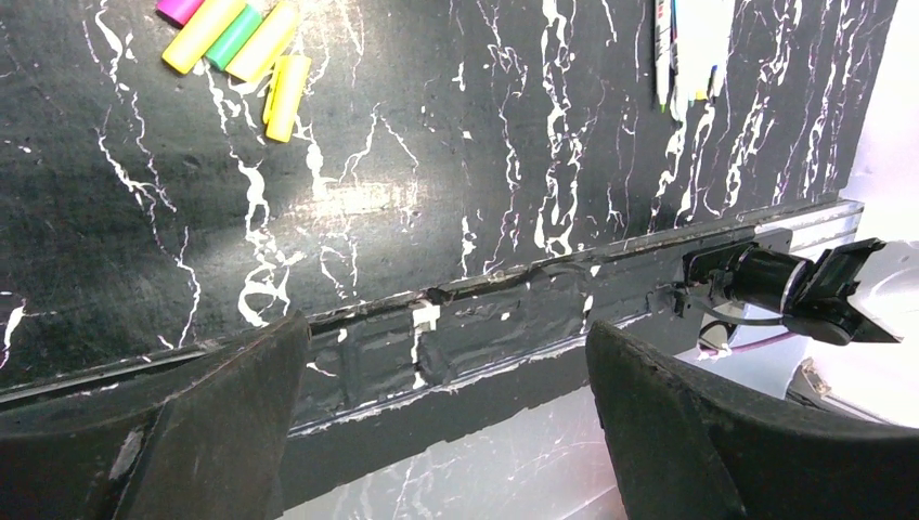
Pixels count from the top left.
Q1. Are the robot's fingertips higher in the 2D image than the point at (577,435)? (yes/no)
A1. Yes.

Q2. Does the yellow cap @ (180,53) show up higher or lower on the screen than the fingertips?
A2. The yellow cap @ (180,53) is higher in the camera image.

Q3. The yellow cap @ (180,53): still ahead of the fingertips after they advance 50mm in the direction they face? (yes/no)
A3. yes

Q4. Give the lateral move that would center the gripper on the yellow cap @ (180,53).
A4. Roughly 0.114m to the left.

